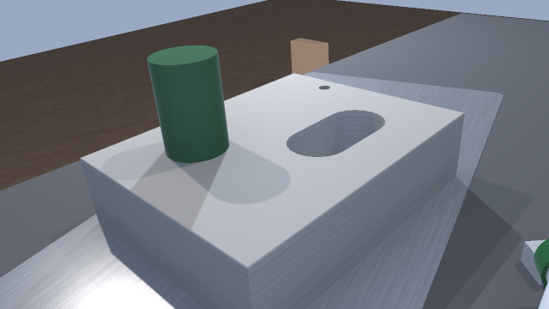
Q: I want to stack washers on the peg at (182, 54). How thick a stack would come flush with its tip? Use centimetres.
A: 6.4 centimeters.
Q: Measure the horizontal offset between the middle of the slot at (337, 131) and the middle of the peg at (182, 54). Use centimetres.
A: 9.6 centimeters.
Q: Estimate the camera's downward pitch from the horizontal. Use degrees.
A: 28 deg.
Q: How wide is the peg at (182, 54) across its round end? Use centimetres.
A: 4.3 centimeters.
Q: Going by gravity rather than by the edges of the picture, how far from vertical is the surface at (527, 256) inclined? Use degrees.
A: 0 deg.
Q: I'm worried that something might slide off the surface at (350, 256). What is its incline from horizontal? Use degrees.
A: 90 deg.
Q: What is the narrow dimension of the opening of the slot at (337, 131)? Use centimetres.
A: 4.2 centimeters.
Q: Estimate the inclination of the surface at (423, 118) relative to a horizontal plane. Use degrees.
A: 0 deg.
